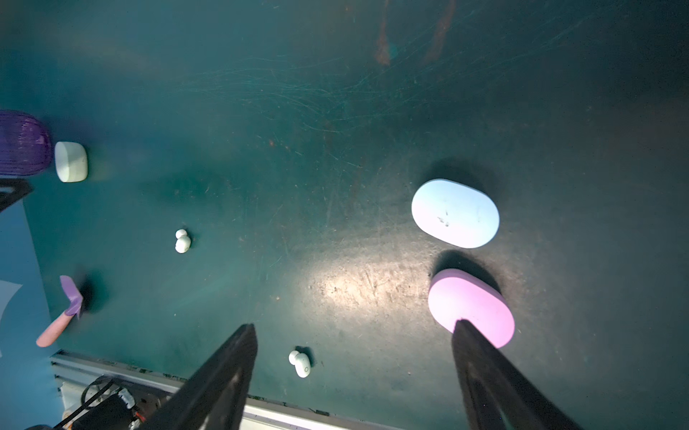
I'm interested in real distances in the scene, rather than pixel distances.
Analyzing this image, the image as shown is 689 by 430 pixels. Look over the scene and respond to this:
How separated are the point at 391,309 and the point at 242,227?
0.185 m

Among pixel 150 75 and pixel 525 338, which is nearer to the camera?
pixel 525 338

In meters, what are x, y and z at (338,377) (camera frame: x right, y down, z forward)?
(-0.007, 0.175, 0.256)

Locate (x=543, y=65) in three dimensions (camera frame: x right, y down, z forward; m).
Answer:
(0.135, -0.086, 0.163)

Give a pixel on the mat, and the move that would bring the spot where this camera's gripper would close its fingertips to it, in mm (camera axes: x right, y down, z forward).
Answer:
(298, 148), offset (-52, -100, 148)

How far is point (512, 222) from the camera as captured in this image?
18.0cm

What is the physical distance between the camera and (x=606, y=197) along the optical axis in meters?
0.159

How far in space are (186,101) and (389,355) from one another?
0.351 meters

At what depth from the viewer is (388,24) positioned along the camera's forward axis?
0.648 ft

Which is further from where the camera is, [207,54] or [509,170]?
[207,54]

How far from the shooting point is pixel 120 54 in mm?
333

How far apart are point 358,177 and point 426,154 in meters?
0.061

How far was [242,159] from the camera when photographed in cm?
27.1

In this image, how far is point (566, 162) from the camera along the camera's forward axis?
164 mm

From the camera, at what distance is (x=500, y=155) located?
7.02 inches

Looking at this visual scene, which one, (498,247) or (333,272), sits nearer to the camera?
(498,247)

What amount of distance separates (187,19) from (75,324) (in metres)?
0.586

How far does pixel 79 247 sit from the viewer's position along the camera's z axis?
0.438 metres
